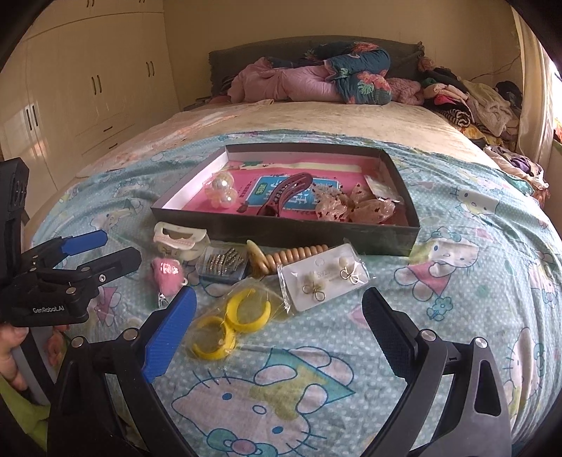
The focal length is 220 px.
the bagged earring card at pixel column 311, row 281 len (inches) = 2.7
